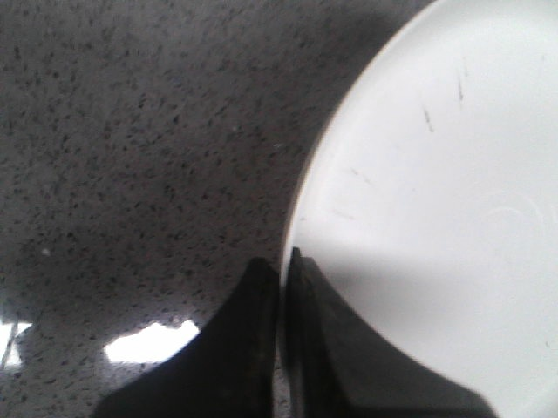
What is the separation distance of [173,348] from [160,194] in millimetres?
67

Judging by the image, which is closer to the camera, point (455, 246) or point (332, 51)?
point (455, 246)

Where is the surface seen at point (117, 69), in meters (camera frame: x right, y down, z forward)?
(-0.070, -0.052, 0.184)

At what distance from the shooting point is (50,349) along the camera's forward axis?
0.558 ft

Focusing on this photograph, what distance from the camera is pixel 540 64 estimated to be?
157 mm

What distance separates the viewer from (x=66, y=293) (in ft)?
0.568

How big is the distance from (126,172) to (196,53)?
0.206 ft

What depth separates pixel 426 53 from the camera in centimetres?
14.2

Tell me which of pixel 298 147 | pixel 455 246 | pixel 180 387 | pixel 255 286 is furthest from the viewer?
pixel 298 147

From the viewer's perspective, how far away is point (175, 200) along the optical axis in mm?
190

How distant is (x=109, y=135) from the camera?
0.182 m

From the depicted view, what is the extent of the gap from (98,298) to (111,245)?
0.072 ft

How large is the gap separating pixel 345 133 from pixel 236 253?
0.285ft

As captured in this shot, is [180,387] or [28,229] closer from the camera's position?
[180,387]

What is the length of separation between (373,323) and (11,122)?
15.9 centimetres

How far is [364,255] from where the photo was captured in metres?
0.150

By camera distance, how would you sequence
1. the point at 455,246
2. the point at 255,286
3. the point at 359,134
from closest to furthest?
1. the point at 255,286
2. the point at 359,134
3. the point at 455,246

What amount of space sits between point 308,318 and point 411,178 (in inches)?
3.13

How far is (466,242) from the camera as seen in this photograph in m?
0.163

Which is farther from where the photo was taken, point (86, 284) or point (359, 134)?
point (86, 284)

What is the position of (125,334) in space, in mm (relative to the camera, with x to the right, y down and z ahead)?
(-64, 61, 180)

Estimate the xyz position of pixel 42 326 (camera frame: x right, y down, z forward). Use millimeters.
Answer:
(-93, 54, 169)

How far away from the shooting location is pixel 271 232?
0.675ft
